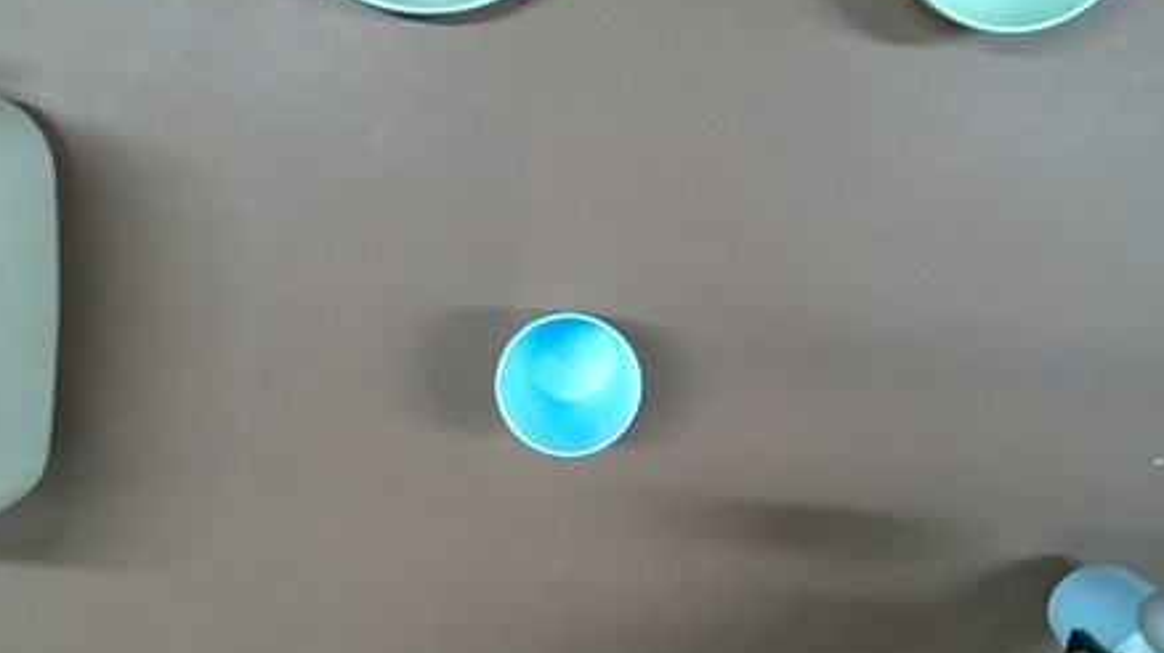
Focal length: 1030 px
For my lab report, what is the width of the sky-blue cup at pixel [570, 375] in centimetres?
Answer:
Around 8.4 cm.
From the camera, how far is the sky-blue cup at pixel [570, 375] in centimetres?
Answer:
Around 62.1 cm.
